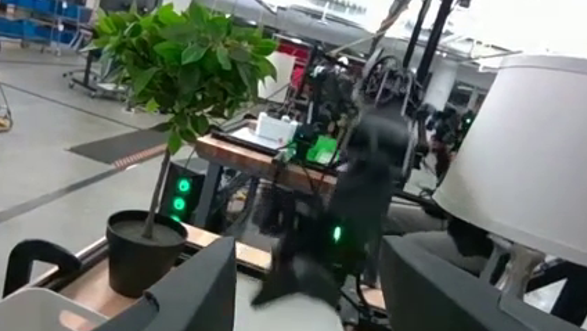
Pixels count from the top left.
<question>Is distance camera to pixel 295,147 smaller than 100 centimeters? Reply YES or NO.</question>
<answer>NO.</answer>
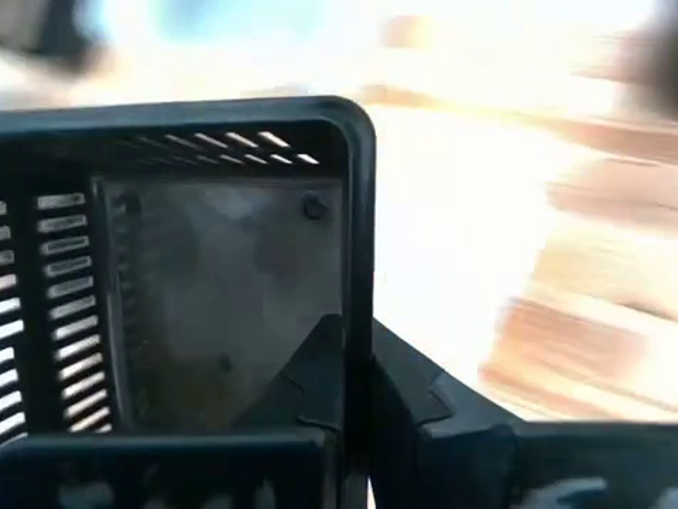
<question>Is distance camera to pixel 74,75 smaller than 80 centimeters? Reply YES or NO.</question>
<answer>YES.</answer>
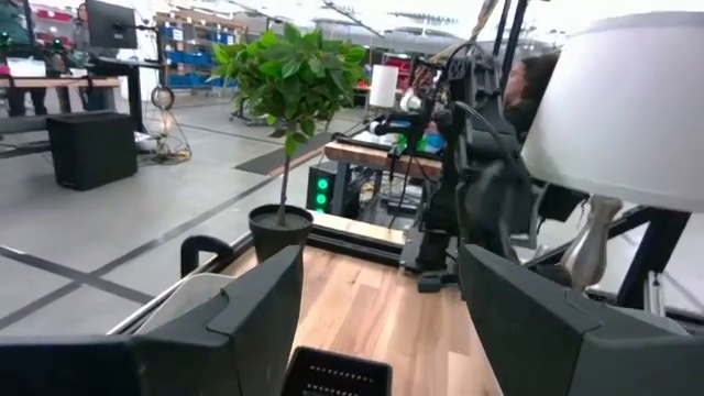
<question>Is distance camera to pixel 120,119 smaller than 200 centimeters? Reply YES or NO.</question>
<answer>NO.</answer>
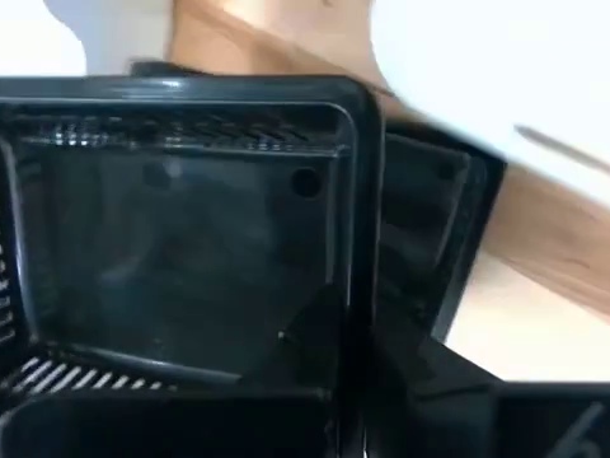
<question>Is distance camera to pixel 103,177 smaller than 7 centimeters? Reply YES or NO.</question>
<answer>NO.</answer>
